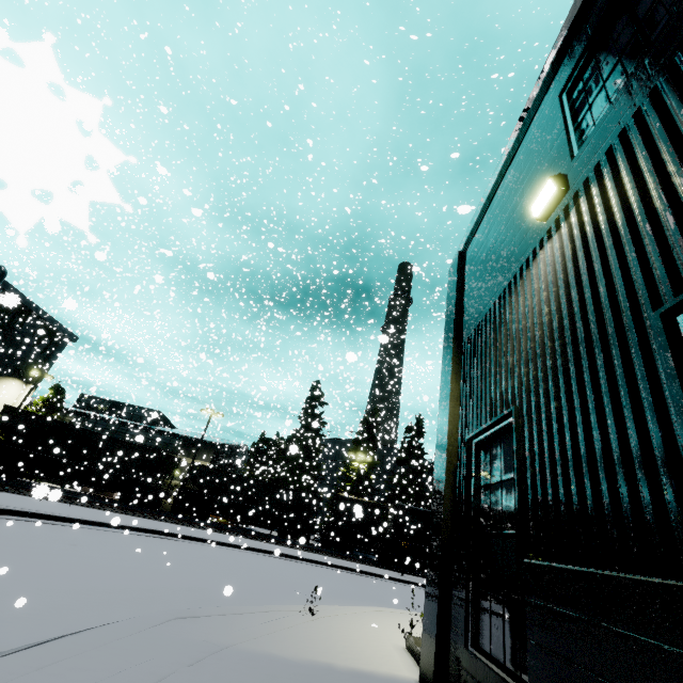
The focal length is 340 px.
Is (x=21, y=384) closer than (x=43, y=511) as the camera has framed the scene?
No

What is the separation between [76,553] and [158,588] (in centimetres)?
317

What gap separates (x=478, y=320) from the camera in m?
6.02

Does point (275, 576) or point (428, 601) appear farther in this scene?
point (275, 576)

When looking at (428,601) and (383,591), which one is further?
(383,591)

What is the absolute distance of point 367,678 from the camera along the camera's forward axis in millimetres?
4480

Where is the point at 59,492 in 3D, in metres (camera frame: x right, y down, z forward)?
(-4.48, 2.40, 5.42)

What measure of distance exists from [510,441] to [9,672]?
5.24 m

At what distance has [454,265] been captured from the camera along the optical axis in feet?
26.3

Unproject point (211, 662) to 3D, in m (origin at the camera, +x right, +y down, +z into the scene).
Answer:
(-1.46, 3.62, 3.85)

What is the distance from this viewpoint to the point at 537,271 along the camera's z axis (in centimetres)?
418

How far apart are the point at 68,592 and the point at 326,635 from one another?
14.7 feet

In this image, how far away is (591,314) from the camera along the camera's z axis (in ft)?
9.82

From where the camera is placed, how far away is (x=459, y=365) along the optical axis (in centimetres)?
647

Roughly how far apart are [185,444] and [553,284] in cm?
4219

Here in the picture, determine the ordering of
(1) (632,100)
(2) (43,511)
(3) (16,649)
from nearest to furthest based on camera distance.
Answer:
(1) (632,100) → (3) (16,649) → (2) (43,511)

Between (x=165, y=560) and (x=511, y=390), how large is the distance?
1180 centimetres

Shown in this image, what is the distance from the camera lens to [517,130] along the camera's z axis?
5.61m

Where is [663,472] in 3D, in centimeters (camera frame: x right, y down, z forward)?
(192, 78, 204)

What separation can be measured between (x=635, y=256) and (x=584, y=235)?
2.76 feet

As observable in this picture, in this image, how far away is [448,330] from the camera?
7230mm

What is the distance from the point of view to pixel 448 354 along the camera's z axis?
6816 mm

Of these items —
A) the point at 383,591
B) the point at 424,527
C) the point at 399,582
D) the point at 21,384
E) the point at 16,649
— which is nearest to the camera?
the point at 16,649
